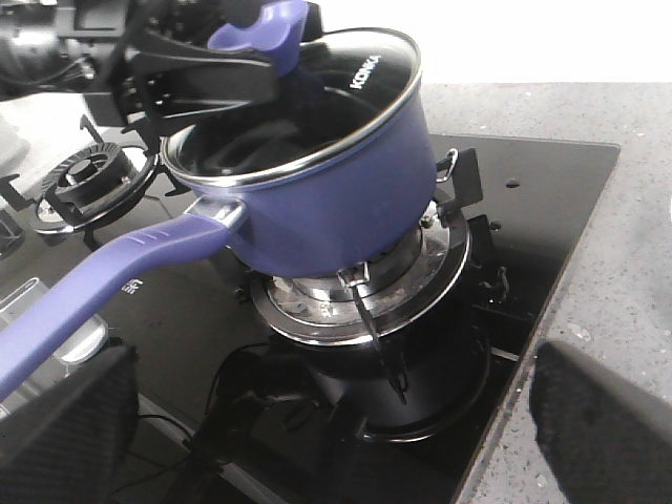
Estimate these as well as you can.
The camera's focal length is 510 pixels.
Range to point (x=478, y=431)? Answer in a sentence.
The depth of point (x=478, y=431) is 28.3 cm.

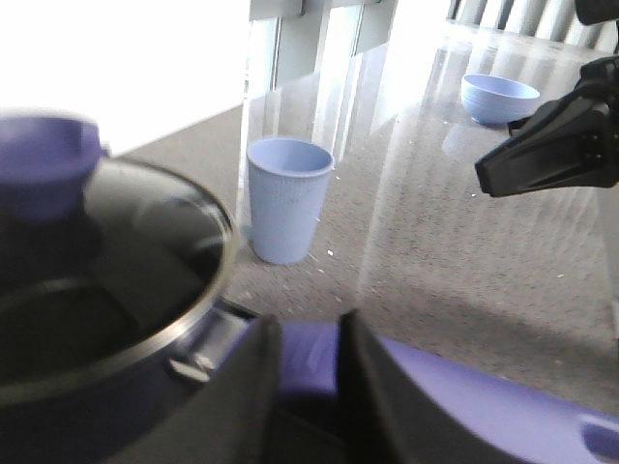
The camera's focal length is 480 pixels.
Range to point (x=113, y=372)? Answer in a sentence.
The depth of point (x=113, y=372) is 16.6 cm.

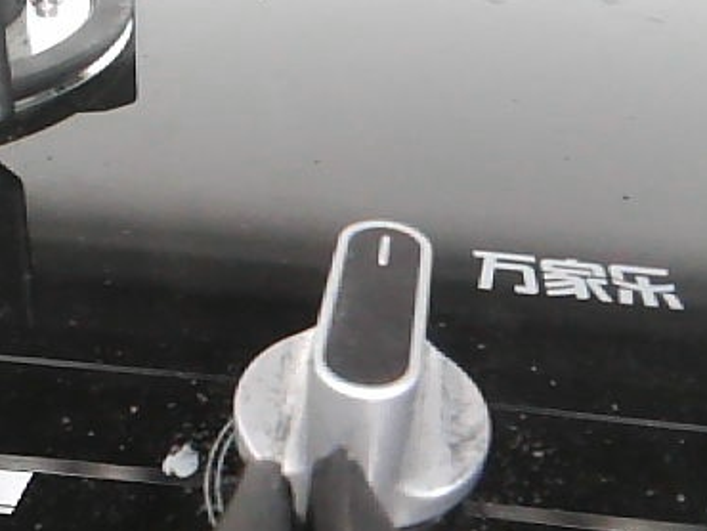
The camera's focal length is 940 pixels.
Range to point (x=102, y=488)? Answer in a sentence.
The depth of point (x=102, y=488) is 16.1 cm.

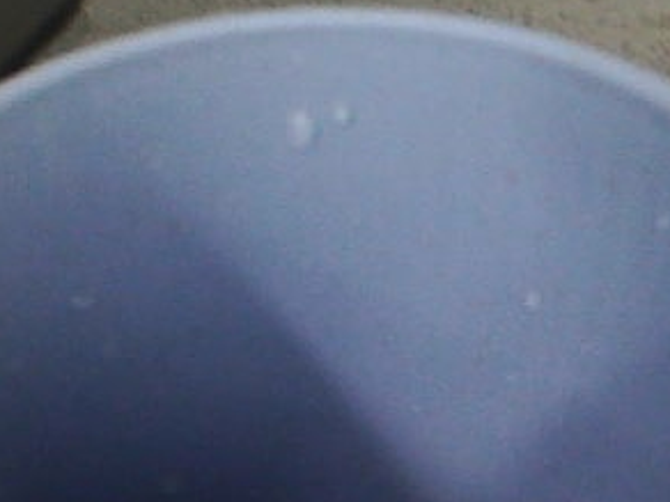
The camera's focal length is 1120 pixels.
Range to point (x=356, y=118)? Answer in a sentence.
The depth of point (x=356, y=118) is 13.2 cm.

